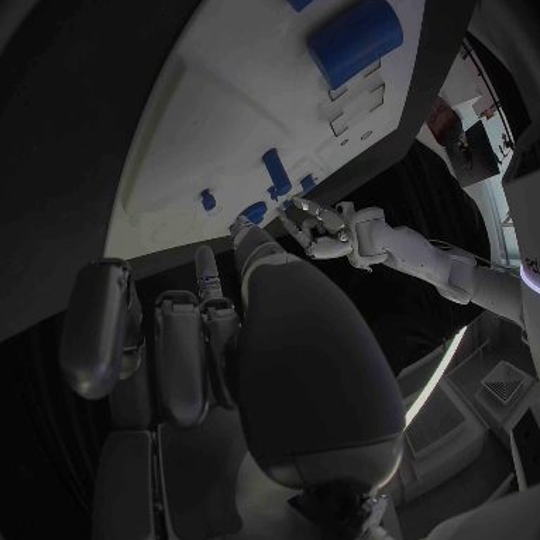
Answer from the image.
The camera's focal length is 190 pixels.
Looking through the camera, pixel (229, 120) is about 0.118 m away.
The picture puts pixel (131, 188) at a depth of 0.112 m.
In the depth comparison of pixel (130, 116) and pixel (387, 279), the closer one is pixel (130, 116).
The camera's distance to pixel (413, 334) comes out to 1.060 m.
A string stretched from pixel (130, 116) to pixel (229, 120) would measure 0.067 m.
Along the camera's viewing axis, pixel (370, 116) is 0.215 m out.
